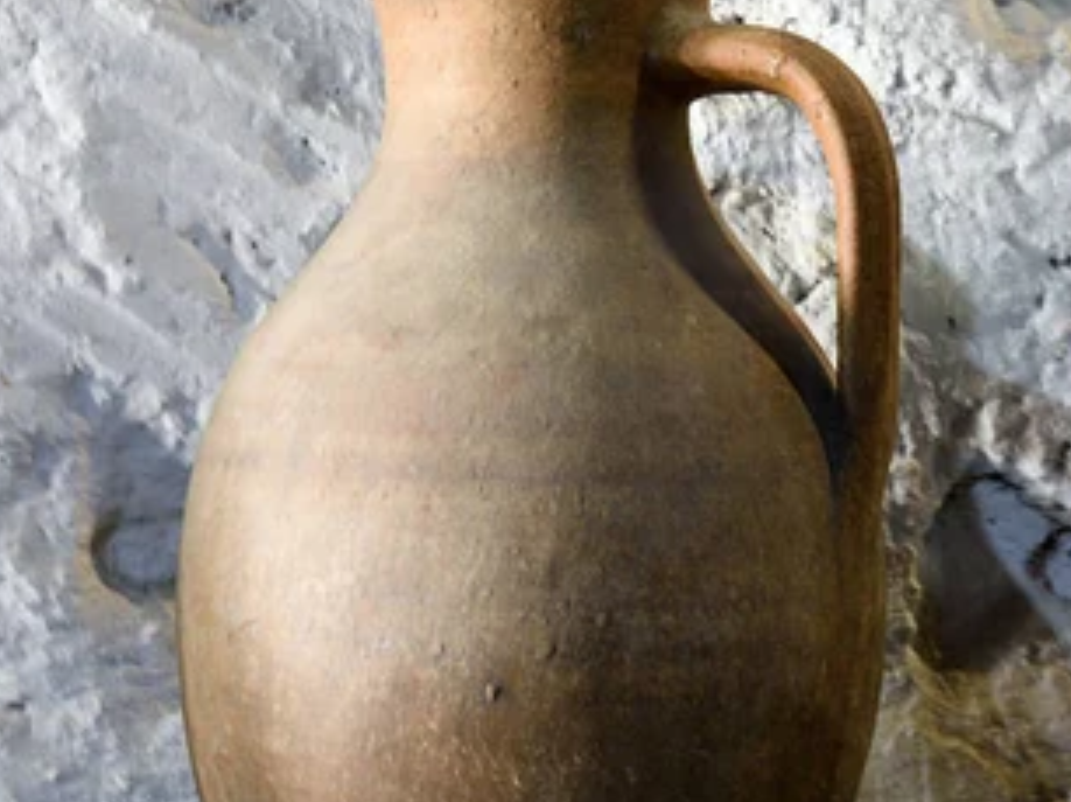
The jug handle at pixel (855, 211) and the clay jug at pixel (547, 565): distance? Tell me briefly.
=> roughly 0.148 m
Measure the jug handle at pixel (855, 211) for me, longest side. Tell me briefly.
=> 0.142 m, roughly.
